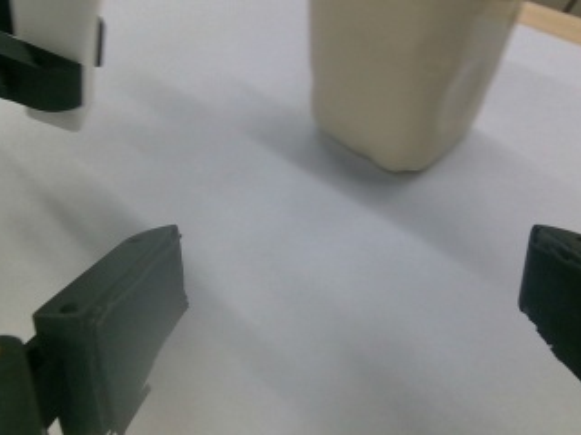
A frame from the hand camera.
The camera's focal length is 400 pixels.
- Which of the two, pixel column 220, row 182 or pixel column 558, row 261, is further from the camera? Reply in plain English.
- Pixel column 220, row 182, it's more distant.
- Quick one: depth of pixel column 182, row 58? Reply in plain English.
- Its depth is about 29.9 cm.
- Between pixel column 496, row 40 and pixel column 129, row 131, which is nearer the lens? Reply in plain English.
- Pixel column 496, row 40 is in front.
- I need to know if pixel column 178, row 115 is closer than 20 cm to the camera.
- No.
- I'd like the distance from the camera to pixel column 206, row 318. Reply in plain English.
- Somewhere near 17.1 cm.
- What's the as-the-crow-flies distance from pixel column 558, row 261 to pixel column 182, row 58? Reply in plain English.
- About 28.9 cm apart.
